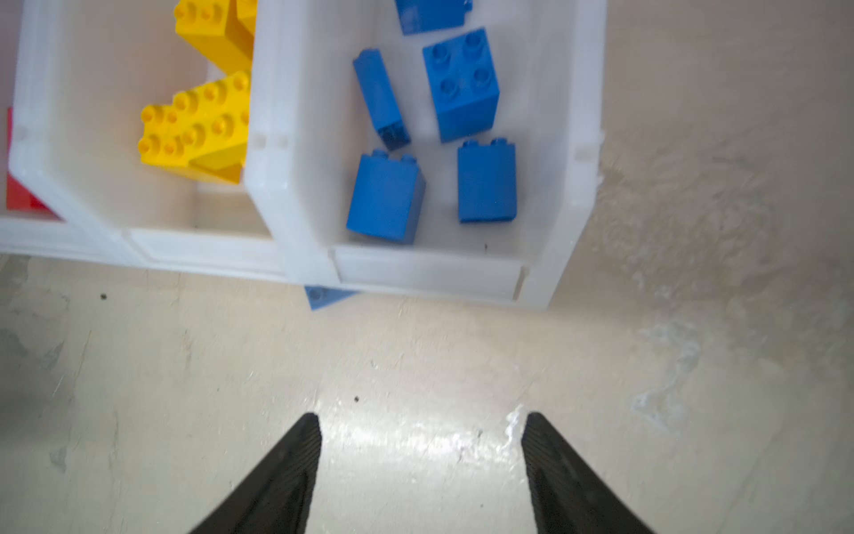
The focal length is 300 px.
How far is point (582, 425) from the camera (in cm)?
17.4
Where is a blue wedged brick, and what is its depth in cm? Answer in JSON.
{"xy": [321, 295], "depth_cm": 17.6}
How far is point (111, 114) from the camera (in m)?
0.160
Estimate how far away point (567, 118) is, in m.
0.105
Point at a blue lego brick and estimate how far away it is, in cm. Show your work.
Location: (458, 60)
Edge pixels: (431, 92), (496, 78)
Size in the image = √((496 - 431)² + (92 - 78)²) = 66 px
Physical size ≈ 3.2 cm
Distance from the camera = focal length × physical size / size in the image = 300 × 3.2 / 66 = 14.5 cm
